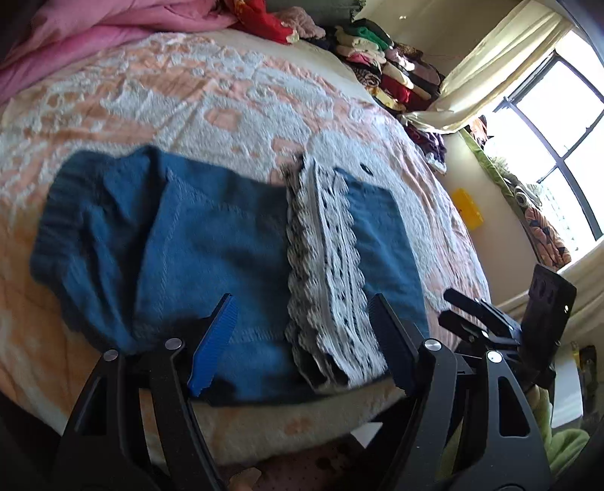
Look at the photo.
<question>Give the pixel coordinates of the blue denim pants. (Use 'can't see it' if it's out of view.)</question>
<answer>(211, 241)</answer>
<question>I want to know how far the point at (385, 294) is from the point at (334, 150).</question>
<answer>22.9 cm.</answer>
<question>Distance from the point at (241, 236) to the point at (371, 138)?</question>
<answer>44.1 cm.</answer>
